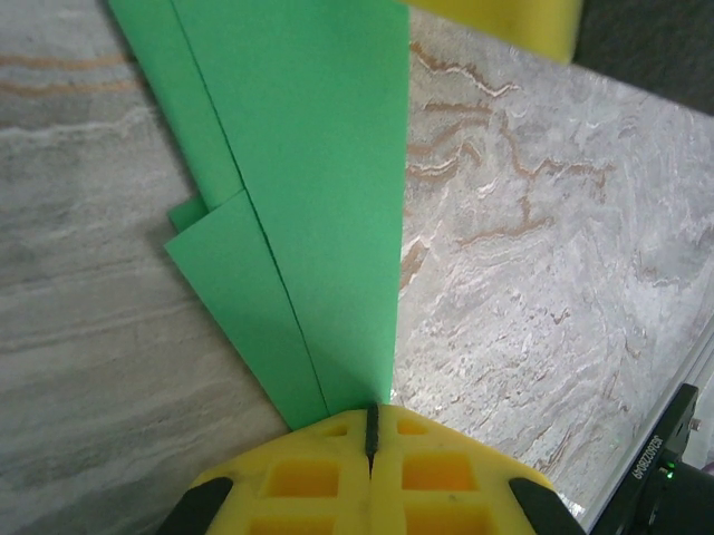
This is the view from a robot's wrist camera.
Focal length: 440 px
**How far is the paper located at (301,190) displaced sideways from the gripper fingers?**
Left: 1.1 centimetres.

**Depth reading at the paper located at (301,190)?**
Around 6.9 centimetres.

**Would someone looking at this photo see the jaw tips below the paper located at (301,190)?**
Yes.

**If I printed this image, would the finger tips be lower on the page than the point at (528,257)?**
Yes.

